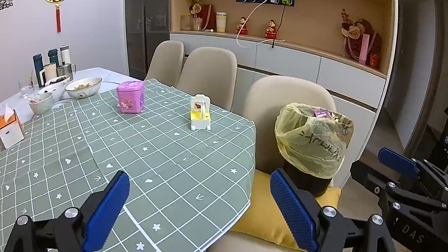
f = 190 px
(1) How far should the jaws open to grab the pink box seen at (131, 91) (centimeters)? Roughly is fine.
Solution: Looks like 9 cm.
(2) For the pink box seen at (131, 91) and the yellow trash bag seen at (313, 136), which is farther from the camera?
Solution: The pink box is further.
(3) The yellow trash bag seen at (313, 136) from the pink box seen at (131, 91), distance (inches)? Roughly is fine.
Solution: I'd say 22 in.
